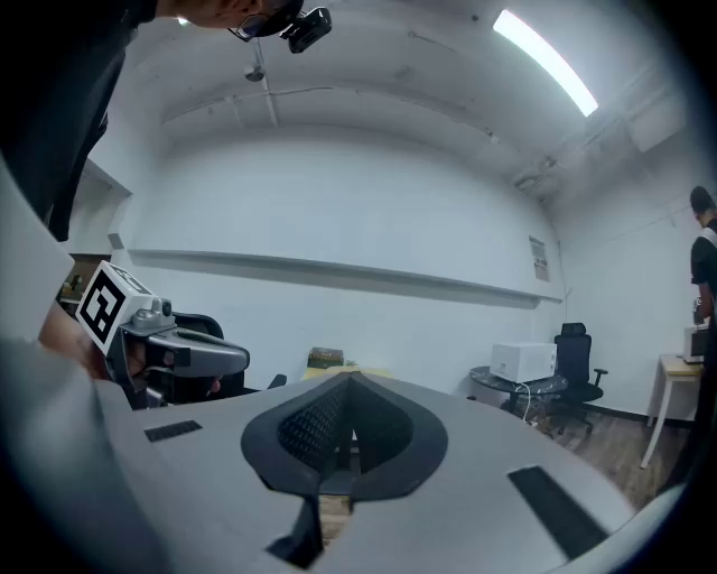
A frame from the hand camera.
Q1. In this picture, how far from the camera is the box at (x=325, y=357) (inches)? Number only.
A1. 41.7

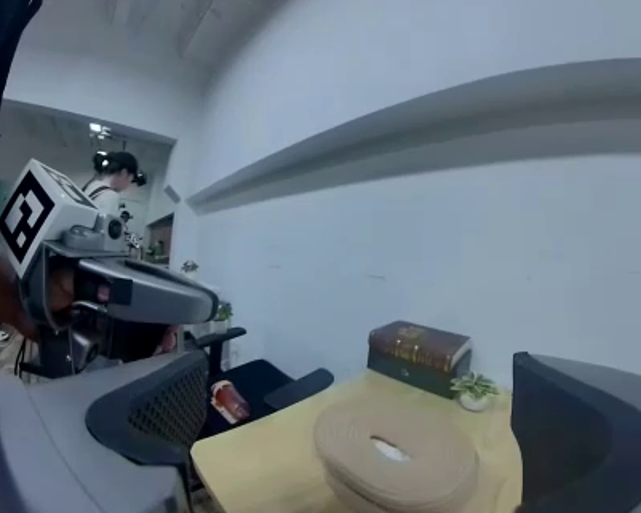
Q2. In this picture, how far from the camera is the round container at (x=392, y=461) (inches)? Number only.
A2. 9.5

